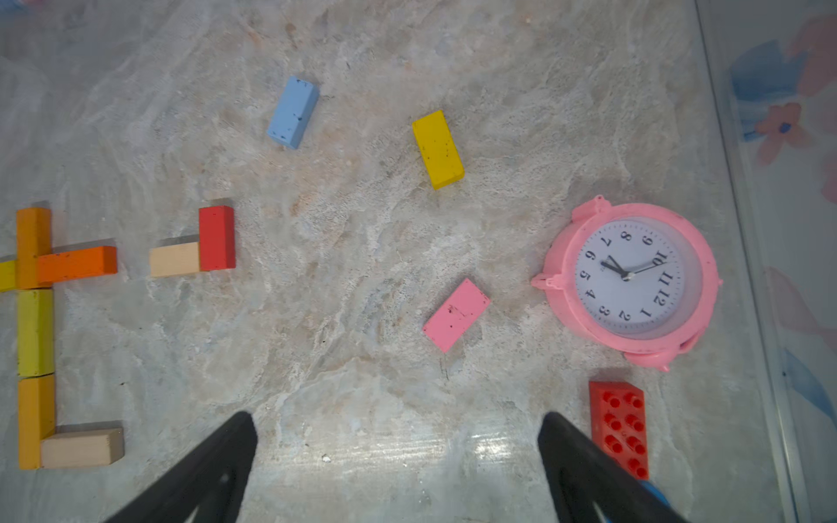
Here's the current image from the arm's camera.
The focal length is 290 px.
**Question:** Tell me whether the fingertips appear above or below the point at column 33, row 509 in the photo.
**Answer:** Above

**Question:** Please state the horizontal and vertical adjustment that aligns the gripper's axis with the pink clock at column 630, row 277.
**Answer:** 176 millimeters to the right / 23 millimeters down

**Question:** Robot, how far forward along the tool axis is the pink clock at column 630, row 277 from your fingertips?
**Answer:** Roughly 136 millimeters

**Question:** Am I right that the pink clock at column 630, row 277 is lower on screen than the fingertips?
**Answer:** No

